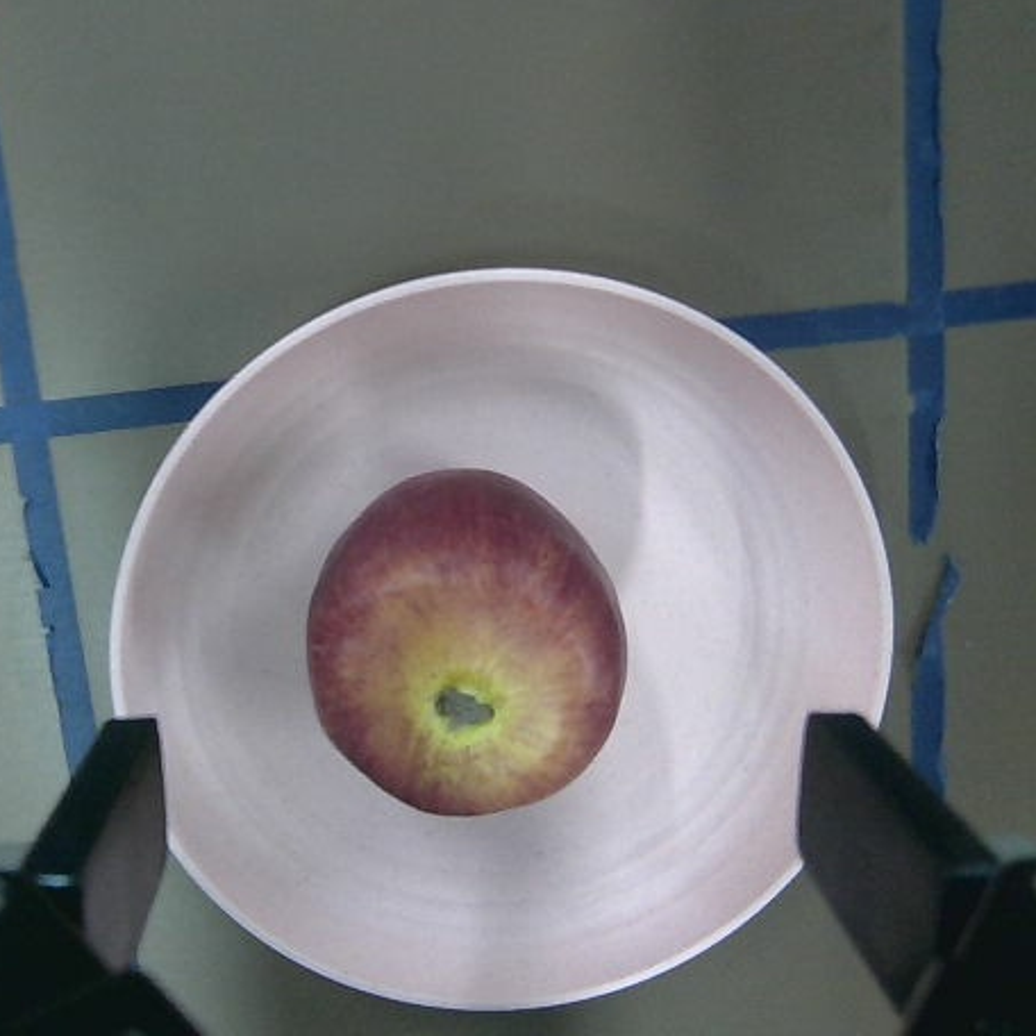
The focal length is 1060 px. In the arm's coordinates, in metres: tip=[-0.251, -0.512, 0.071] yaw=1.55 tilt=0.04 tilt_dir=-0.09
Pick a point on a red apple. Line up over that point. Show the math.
Red apple: pixel (466, 637)
Spot straight below the gripper: (466, 604)
Error right in the image ≈ 0.000 m
Error up in the image ≈ -0.006 m
Image right, in the arm's axes = (cos(yaw), sin(yaw)) = (cos(1.55), sin(1.55)) = (0.021, 1.000)
Image up, in the arm's axes = (-sin(yaw), cos(yaw)) = (-1.000, 0.021)
Move = error right * image right + error up * image up = 0.000 * (0.021, 1.000) + (-0.006) * (-1.000, 0.021) = (0.006, 0.000) m
New position = tip + move = (-0.251, -0.512) + (0.006, 0.000) = (-0.245, -0.512) m
Length of the move = sqrt(0.006^2 + 0.000^2) = 0.006 m
Already lined up (within 0.02 m)? 0.006 < 0.02, so yes
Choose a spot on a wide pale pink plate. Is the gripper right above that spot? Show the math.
Wide pale pink plate: pixel (714, 491)
Spot straight below the gripper: (466, 604)
Error right in the image ≈ 0.067 m
Error up in the image ≈ 0.005 m
Image right, in the arm's axes = (cos(yaw), sin(yaw)) = (cos(1.55), sin(1.55)) = (0.021, 1.000)
Image up, in the arm's axes = (-sin(yaw), cos(yaw)) = (-1.000, 0.021)
Move = error right * image right + error up * image up = 0.067 * (0.021, 1.000) + 0.005 * (-1.000, 0.021) = (-0.004, 0.067) m
New position = tip + move = (-0.251, -0.512) + (-0.004, 0.067) = (-0.255, -0.445) m
Length of the move = sqrt((-0.004)^2 + 0.067^2) = 0.067 m
Lined up (within 0.02 m)? 0.067 >= 0.02, so no
